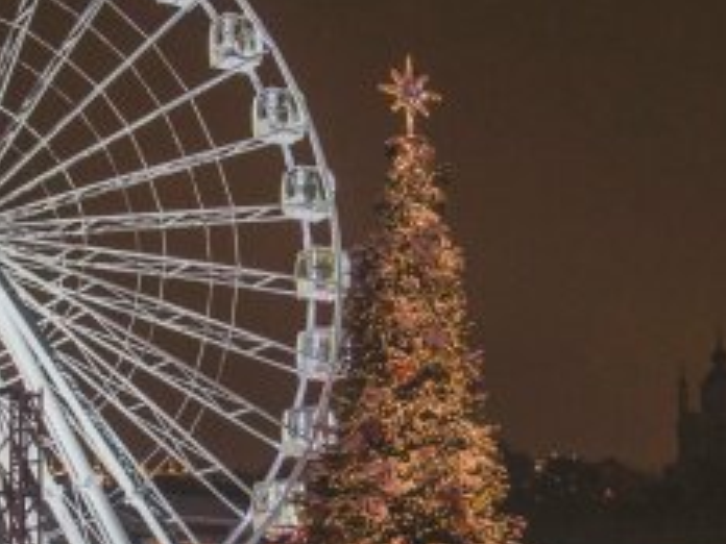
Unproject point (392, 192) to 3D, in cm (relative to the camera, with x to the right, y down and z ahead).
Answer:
(43, -116, 2807)

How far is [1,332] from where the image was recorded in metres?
31.7

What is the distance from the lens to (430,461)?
27084 mm

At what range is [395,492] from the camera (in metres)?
26.9

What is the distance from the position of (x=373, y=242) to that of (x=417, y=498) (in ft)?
12.4

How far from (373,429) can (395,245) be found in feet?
8.89

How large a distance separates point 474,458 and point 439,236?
10.8ft

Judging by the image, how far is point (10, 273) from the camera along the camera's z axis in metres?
31.6

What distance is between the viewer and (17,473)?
28.1m

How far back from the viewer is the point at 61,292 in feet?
104

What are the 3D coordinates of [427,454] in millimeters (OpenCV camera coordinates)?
(914, 2607, 27090)

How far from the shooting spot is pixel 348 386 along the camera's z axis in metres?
27.8

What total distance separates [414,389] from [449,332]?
0.99 m

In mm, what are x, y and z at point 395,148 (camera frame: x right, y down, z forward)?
(484, -1815, 28398)

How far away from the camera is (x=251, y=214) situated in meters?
33.5

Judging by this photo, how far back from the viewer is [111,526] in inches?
1328
